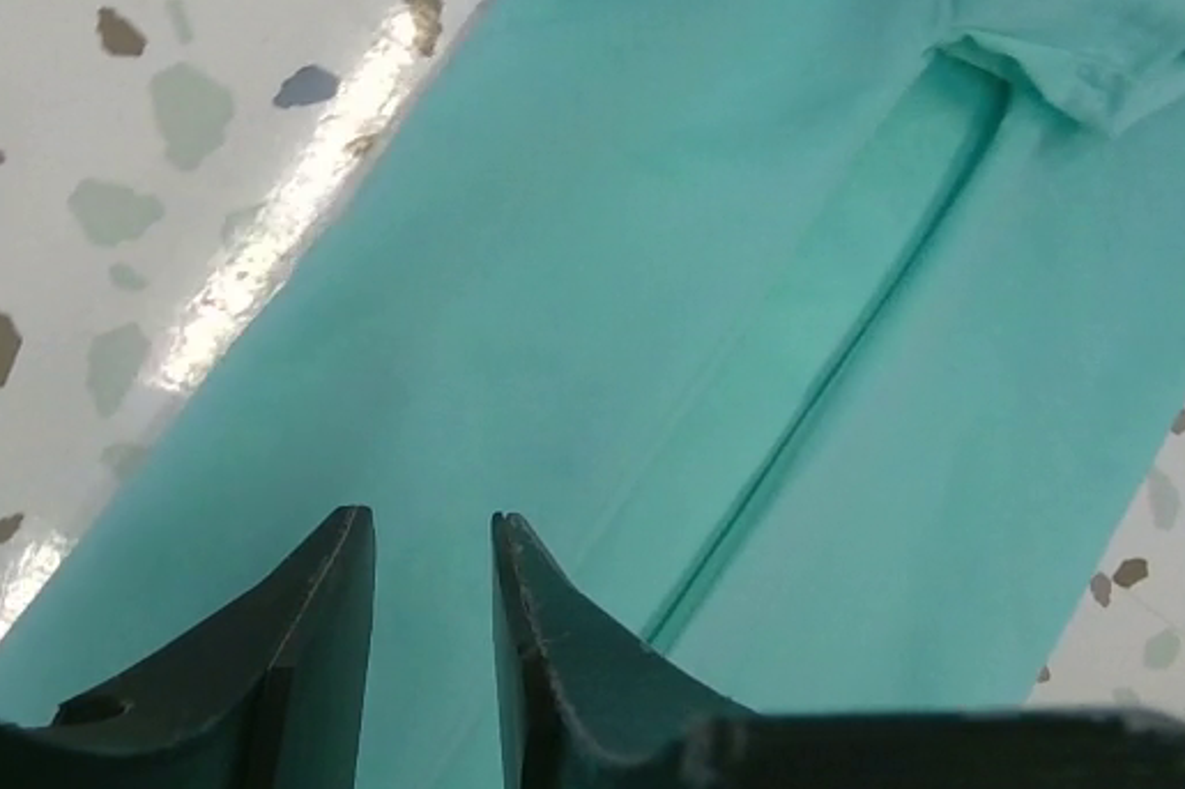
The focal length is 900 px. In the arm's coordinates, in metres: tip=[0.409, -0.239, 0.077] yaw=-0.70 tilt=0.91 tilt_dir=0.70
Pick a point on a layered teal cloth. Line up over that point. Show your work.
Layered teal cloth: pixel (732, 281)
Spot straight below the gripper: (382, 498)
Error right in the image ≈ 0.094 m
Error up in the image ≈ 0.056 m
Image right, in the arm's axes = (cos(yaw), sin(yaw)) = (cos(-0.70), sin(-0.70)) = (0.765, -0.644)
Image up, in the arm's axes = (-sin(yaw), cos(yaw)) = (0.644, 0.765)
Move = error right × image right + error up × image up = 0.094 × (0.765, -0.644) + 0.056 × (0.644, 0.765) = (0.108, -0.018) m
Target = tip + move = (0.409, -0.239) + (0.108, -0.018) = (0.517, -0.257) m
Distance to move = √(0.108² + (-0.018)²) = 0.109 m
Already lined up (within 0.02 m)? 0.109 ≥ 0.02, so no
